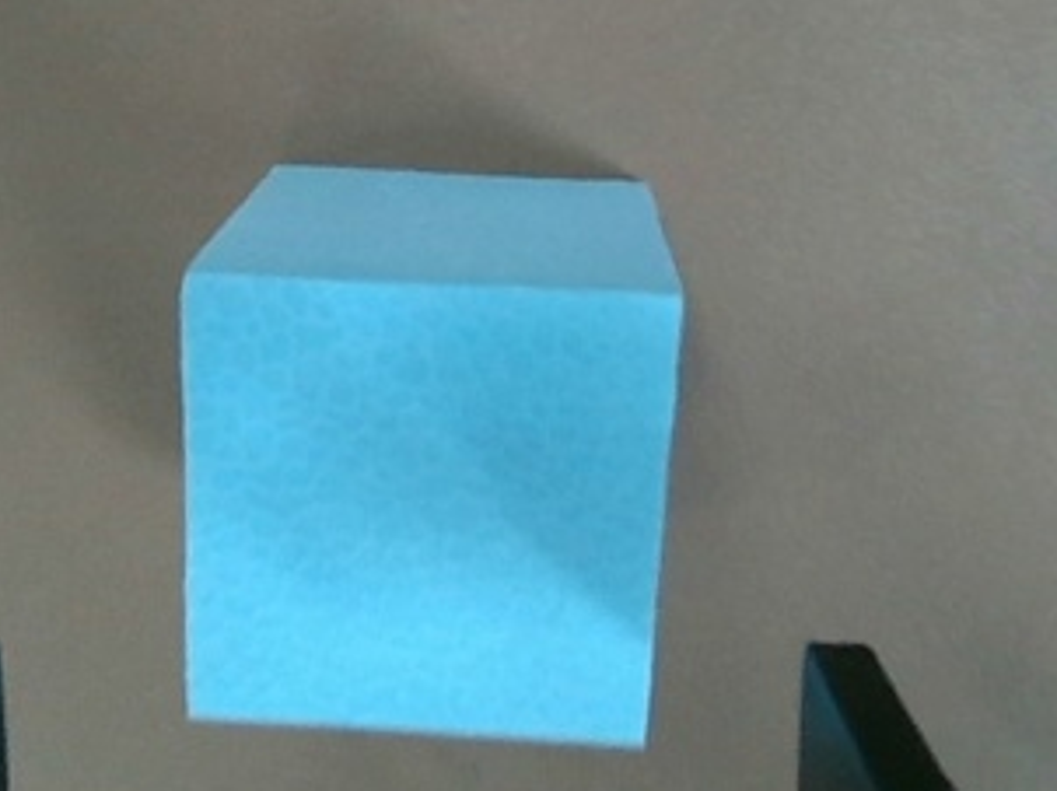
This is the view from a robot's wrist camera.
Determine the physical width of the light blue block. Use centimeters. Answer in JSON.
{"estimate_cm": 5.6}
